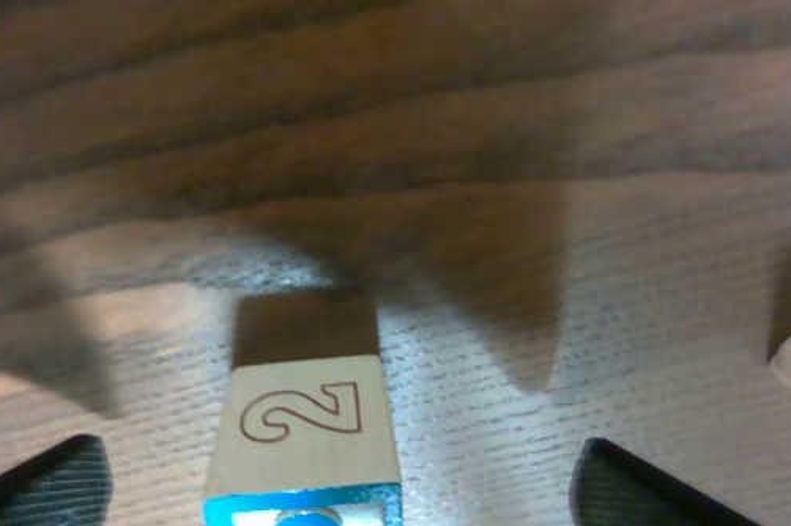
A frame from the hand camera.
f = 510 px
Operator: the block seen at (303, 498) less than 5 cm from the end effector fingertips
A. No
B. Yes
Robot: B
